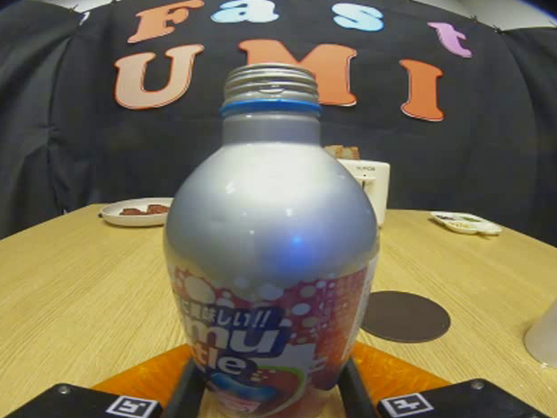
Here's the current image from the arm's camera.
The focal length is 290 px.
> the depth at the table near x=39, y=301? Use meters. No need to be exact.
0.20 meters
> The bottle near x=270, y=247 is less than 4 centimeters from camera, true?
no
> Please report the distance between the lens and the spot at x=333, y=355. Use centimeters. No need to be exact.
9 centimeters
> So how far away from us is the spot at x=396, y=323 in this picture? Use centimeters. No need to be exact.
21 centimeters
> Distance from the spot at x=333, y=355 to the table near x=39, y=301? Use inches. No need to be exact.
11 inches
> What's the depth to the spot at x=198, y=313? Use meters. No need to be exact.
0.08 meters
